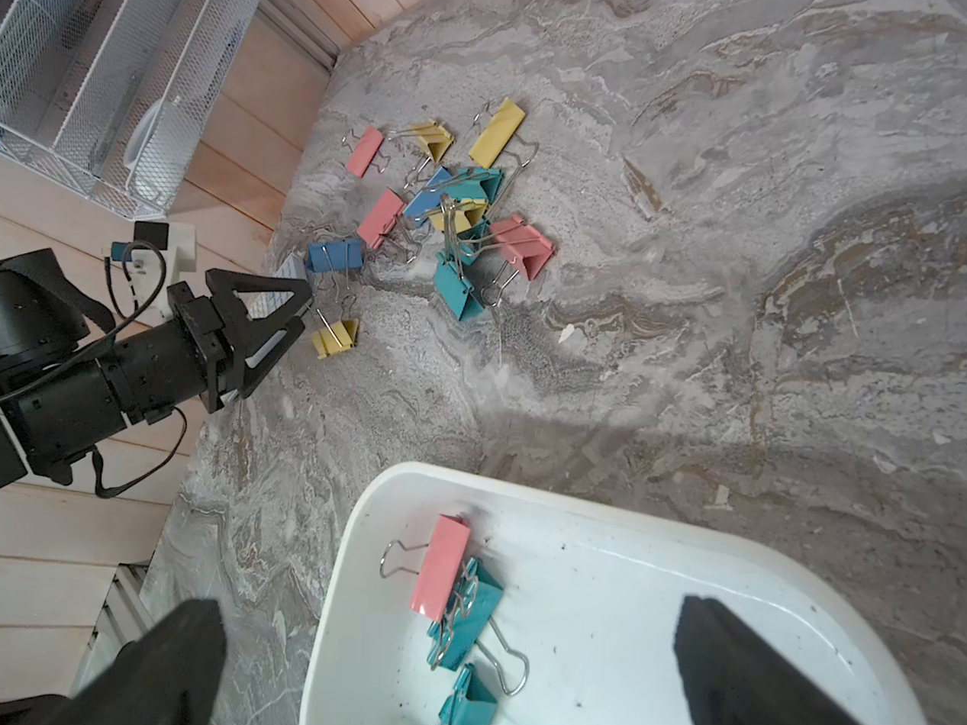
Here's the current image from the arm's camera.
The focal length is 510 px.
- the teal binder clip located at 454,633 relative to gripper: Left 0 centimetres, then down 17 centimetres, then forward 11 centimetres.
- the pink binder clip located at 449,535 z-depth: 29 centimetres.
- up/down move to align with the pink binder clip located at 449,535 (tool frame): Down 14 centimetres.
